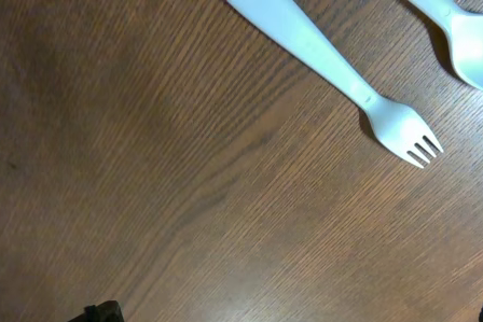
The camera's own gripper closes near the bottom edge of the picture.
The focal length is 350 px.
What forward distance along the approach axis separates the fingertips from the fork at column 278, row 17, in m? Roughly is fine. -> 0.13m or so.
